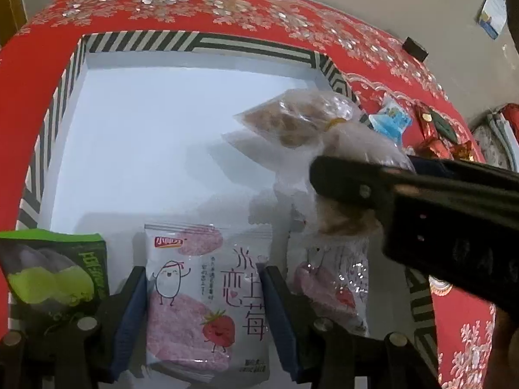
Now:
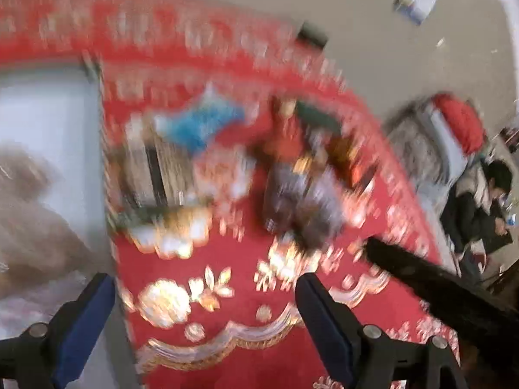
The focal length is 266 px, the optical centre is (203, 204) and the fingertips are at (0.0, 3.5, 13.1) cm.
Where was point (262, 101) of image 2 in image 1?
[409, 108]
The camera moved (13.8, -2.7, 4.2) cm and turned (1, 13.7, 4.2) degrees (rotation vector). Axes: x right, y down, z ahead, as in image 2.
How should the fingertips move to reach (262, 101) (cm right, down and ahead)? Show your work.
Same point in image 1: (409, 108)
Lens distortion: too large to triangulate
Depth by eye: about 29.9 cm
Right of the camera: about 7.0 cm
Down from the camera: about -12.3 cm
Offset = (right, down, depth) - fingertips = (7.0, -12.3, 29.9) - (0.0, 3.5, 13.1) = (7.0, -15.8, 16.8) cm
Between the fingers? no
